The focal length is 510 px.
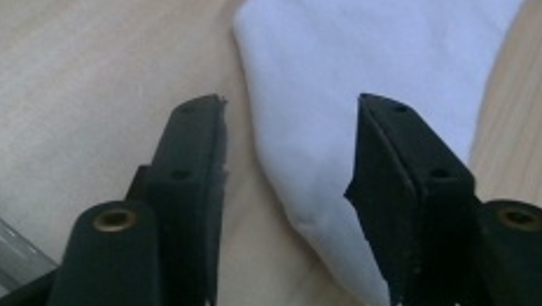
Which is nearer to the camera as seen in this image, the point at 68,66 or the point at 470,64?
the point at 68,66

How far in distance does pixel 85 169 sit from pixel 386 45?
0.103 meters

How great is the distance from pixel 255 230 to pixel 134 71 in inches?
1.96

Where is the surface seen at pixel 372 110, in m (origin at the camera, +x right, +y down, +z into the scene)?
(0.019, -0.008, 0.095)

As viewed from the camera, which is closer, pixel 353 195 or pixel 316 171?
pixel 353 195

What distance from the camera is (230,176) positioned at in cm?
12.7

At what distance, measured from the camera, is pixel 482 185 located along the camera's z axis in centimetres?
16.4

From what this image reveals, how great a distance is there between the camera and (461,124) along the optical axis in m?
0.167

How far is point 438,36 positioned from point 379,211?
11.0 centimetres

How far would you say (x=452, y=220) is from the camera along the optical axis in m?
0.075

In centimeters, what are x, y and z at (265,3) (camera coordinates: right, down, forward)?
(-0.2, -4.5, 14.9)

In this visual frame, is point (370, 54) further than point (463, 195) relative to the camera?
Yes

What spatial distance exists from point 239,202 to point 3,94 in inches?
2.37

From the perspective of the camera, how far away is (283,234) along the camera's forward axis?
12.9 cm

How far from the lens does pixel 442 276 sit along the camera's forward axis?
78mm

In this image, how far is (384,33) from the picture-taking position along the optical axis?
0.166m

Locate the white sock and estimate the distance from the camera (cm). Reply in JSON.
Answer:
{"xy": [377, 47], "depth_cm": 16.3}

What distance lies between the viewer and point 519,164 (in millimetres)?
174
